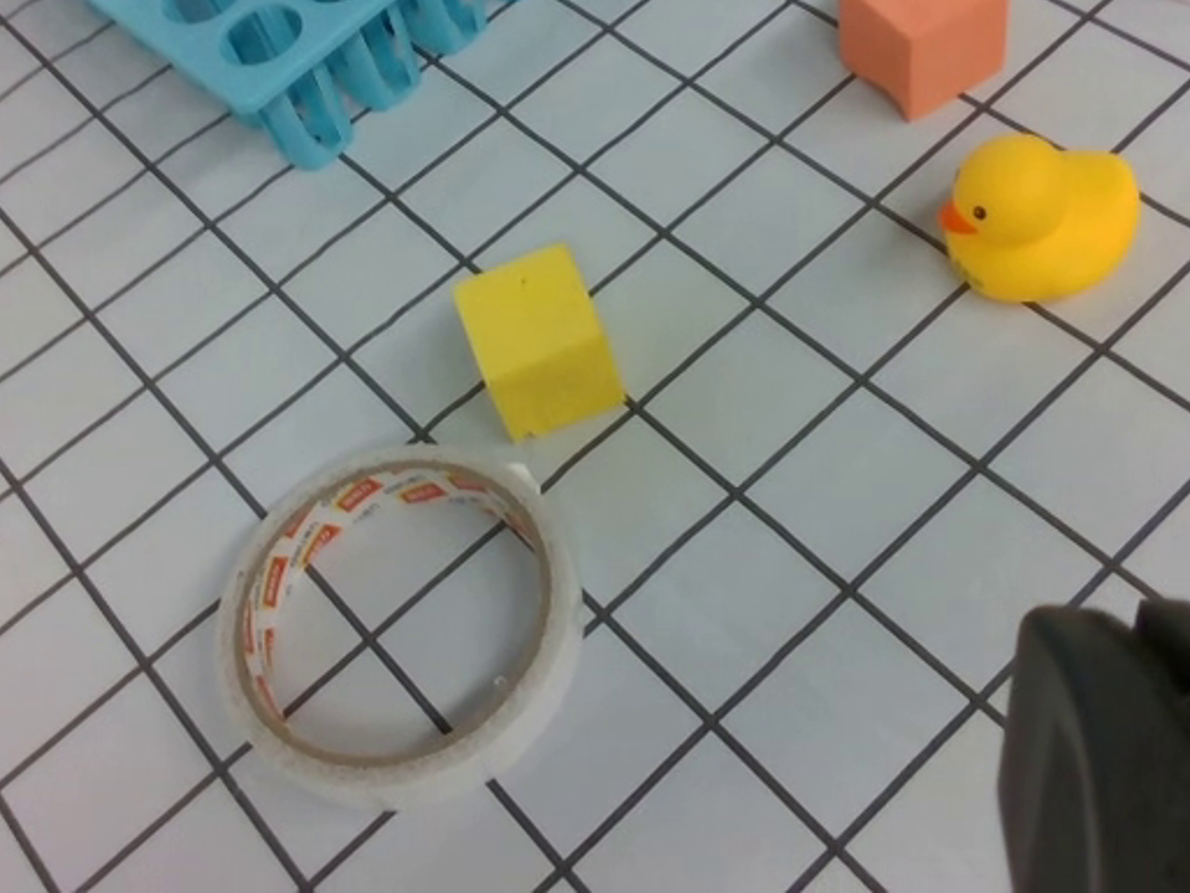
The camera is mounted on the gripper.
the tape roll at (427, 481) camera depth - 379 mm
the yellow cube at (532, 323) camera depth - 372 mm
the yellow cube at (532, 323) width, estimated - 33 mm
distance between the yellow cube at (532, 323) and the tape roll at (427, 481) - 52 mm
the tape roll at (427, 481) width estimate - 90 mm
